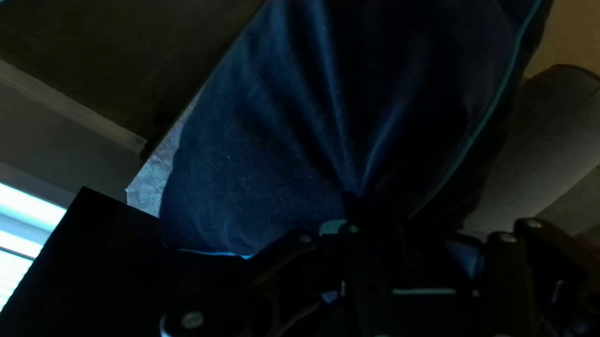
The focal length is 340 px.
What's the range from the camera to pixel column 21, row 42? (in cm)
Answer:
107.2
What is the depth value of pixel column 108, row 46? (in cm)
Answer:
111.1
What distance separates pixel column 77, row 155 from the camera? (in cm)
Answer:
103.2
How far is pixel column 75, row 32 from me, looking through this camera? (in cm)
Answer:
107.6
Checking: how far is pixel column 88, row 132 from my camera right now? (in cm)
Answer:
113.9
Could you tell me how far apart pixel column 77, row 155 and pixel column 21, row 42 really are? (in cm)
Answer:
40.8
